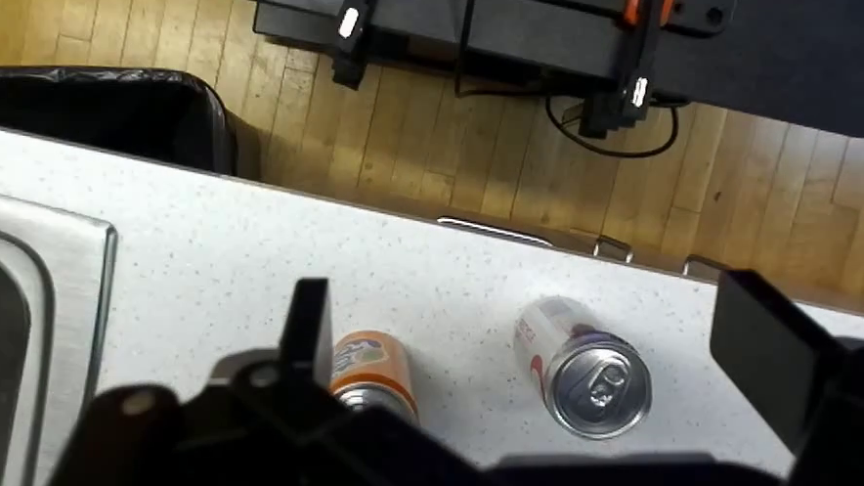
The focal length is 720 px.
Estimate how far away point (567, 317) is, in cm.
40.1
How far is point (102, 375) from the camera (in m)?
0.47
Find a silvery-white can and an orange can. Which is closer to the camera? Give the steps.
Silvery-white can: pixel (583, 366), depth ~ 34.2 cm
Orange can: pixel (370, 378), depth ~ 38.4 cm
Compare the depths: 34.2 < 38.4
Answer: silvery-white can
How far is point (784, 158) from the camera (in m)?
1.28
